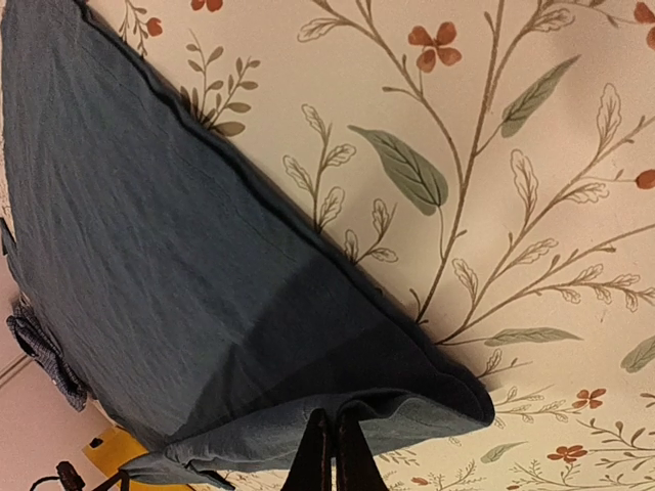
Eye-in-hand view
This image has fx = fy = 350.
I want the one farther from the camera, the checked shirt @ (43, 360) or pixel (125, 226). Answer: the checked shirt @ (43, 360)
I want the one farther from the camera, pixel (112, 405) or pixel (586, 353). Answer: pixel (112, 405)
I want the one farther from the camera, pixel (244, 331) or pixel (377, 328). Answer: pixel (244, 331)
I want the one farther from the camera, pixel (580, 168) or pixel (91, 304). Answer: pixel (91, 304)
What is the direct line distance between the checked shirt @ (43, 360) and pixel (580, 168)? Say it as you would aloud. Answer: eighty-eight centimetres
